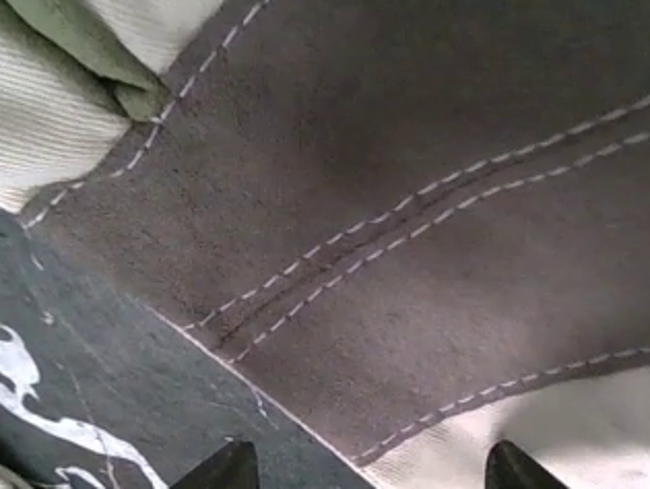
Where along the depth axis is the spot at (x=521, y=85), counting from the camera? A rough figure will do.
roughly 9 cm
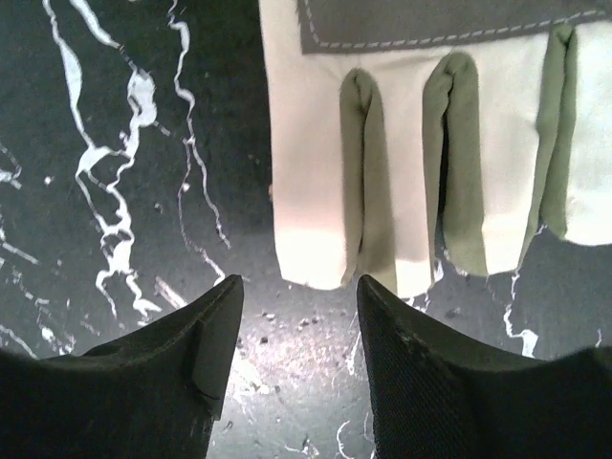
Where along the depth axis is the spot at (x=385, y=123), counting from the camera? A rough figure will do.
roughly 14 cm
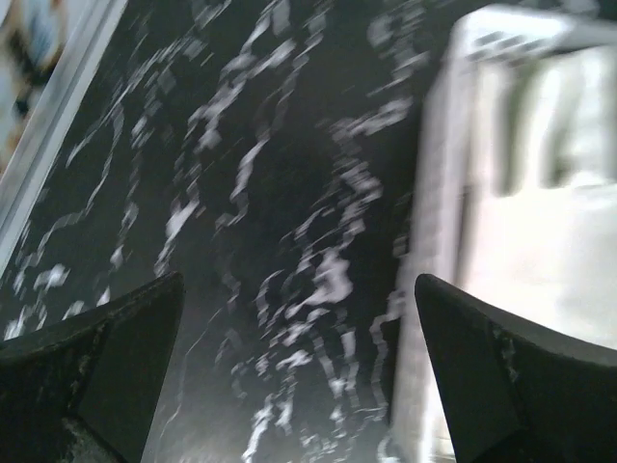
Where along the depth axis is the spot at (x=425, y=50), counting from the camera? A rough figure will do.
roughly 32 cm
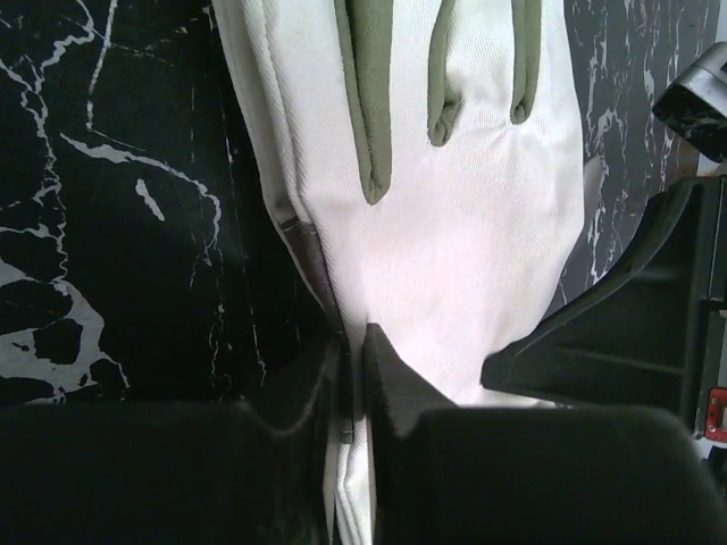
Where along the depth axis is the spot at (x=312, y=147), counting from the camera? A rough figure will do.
roughly 12 cm
